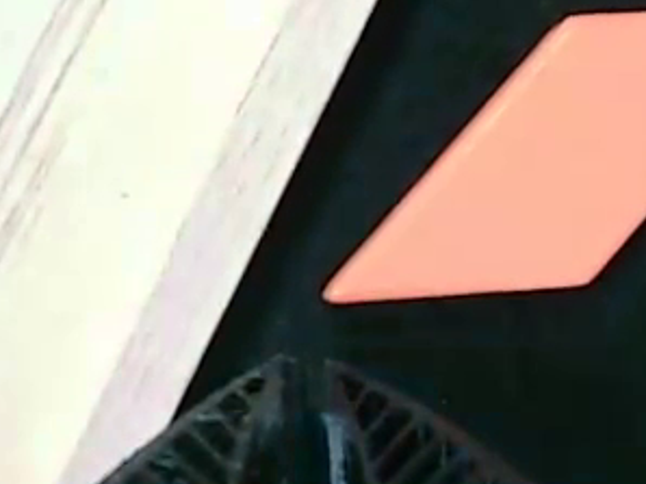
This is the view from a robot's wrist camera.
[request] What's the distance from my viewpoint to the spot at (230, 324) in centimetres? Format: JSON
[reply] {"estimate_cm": 13.7}
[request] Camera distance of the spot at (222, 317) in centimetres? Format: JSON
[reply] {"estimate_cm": 13.7}
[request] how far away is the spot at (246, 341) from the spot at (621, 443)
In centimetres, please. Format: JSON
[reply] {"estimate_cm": 5.6}
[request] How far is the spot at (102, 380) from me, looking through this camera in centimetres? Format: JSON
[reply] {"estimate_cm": 13.7}
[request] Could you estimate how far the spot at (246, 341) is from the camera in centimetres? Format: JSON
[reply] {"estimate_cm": 13.7}
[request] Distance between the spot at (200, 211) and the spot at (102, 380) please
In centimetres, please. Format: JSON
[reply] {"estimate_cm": 2.7}
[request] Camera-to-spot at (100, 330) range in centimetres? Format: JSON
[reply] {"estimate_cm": 13.6}
